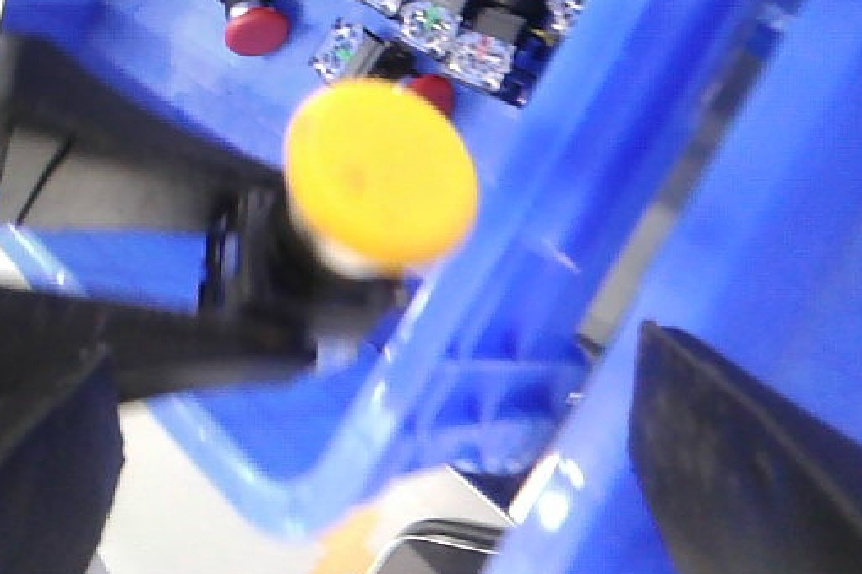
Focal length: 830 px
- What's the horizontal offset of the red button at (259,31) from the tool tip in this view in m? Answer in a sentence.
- It's 0.059 m left.
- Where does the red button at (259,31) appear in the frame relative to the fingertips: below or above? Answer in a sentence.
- In the frame, the red button at (259,31) is above the fingertips.
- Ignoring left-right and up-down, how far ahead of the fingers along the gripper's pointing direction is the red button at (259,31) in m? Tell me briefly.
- 0.376 m in the pointing direction.
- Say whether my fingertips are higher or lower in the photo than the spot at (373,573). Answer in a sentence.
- In the photo, the fingertips appear higher than the spot at (373,573).
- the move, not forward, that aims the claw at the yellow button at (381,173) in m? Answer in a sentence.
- Shift it 0.002 m right and 0.021 m up.
